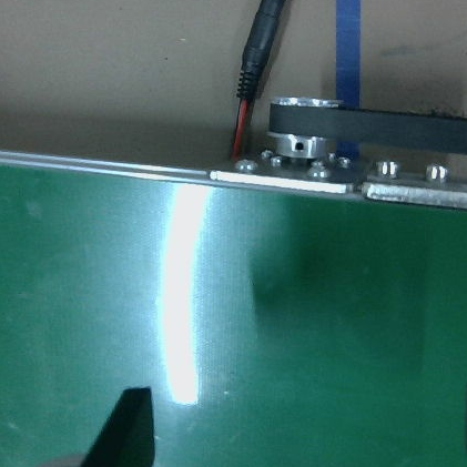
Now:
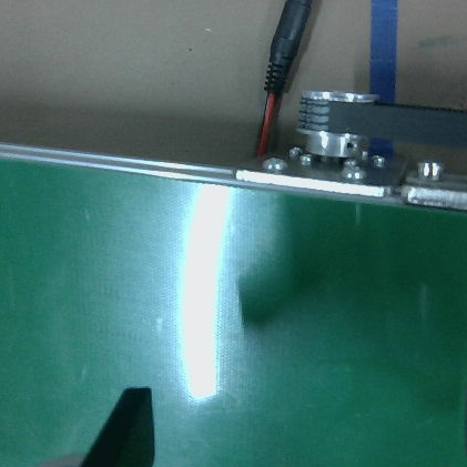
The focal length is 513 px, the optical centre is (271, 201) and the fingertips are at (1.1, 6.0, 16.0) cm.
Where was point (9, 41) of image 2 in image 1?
out of view
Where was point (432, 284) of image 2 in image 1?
[399, 276]
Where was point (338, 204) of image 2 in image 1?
[306, 201]
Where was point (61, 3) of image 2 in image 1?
[40, 14]
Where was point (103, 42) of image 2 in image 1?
[81, 51]
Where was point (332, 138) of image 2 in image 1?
[300, 140]
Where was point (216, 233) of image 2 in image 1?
[195, 231]
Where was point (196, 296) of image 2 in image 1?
[178, 295]
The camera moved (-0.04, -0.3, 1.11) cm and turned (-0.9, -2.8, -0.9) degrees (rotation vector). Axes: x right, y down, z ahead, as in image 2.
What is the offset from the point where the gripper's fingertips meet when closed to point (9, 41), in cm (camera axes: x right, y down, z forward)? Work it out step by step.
Match in image 1: out of view, so can't triangulate
Depth: about 24.9 cm
Right of the camera = (x - centre x) * depth / focal length = (9 - 271) * 24.9 / 513 = -12.7 cm
Down from the camera = (y - centre y) * depth / focal length = (41 - 201) * 24.9 / 513 = -7.8 cm
From the fingertips = (right, down, depth) - fingertips = (-12.7, -7.8, 24.9) - (1.1, 6.0, 16.0) = (-13.8, -13.8, 8.9) cm
Would closing now pinch that exact spot? no
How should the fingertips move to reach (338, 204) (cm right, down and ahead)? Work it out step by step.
Match in image 1: (306, 201)
Lens distortion: small
Corrected for the turn = (306, 201) rotated by (0.9, 2.8, 0.9) degrees = (331, 194)
Parallax in y = 194 - 204 = -10 px
Pixels from centre = 194 - 201 = -7 px
Depth = (focal length * move down - pixels from centre * move ahead) / parallax = (513 * (-0.3) - (-7) * 1.11) / (-10) = (-153.9 - (-7.77)) / (-10) = -146.13 / (-10) = 14.6 cm
Right of the camera = (x - centre x) * depth / focal length = (338 - 271) * 14.6 / 513 = 1.9 cm
Down from the camera = (y - centre y) * depth / focal length = (204 - 201) * 14.6 / 513 = 0.1 cm
From the fingertips = (right, down, depth) - fingertips = (1.9, 0.1, 14.6) - (1.1, 6.0, 16.0) = (0.8, -5.9, -1.4) cm
Would closing now pinch that exact spot? no
